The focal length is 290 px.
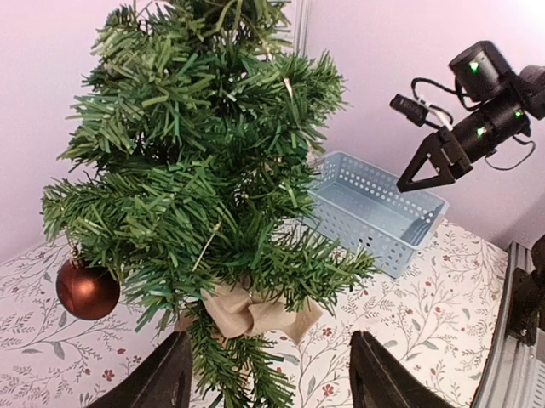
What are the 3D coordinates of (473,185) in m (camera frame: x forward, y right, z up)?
(0.592, 0.500, 0.035)

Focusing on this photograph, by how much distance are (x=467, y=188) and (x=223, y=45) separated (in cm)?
70.4

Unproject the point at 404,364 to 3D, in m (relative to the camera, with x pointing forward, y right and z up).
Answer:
(0.326, 0.184, -0.225)

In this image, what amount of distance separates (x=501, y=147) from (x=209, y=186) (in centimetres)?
67.7

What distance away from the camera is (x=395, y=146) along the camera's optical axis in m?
0.713

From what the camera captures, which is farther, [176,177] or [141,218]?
[176,177]

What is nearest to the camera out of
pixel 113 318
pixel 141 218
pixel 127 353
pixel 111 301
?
pixel 141 218

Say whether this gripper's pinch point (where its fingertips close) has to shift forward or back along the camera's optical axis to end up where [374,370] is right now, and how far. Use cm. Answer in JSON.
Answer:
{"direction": "back", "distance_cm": 2.2}

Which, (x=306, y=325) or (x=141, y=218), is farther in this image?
(x=306, y=325)

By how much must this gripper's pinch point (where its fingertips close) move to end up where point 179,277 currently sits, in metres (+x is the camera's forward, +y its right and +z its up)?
(0.025, -0.039, 0.018)

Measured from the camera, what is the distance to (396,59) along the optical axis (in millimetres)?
614

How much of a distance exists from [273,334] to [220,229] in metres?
0.284

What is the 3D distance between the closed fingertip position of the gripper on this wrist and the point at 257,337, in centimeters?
11.7

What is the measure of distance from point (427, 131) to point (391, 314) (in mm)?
464

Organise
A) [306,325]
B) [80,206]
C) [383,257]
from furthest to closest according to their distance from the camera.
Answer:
[383,257] → [306,325] → [80,206]

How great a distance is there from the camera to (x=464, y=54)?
0.860ft

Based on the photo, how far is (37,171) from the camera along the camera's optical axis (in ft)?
1.373

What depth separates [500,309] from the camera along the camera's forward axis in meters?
0.388

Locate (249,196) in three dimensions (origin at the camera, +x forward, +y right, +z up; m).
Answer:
(0.175, -0.012, 0.002)

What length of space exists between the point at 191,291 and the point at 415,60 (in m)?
0.708

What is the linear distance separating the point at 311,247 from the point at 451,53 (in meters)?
0.630

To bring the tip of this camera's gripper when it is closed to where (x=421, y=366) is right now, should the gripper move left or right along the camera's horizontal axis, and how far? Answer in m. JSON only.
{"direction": "right", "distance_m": 0.209}

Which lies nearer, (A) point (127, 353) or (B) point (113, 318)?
(A) point (127, 353)

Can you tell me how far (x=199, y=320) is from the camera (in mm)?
210

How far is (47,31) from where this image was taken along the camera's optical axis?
0.327 meters

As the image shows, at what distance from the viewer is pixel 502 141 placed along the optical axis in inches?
10.97

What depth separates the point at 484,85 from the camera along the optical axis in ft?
0.850
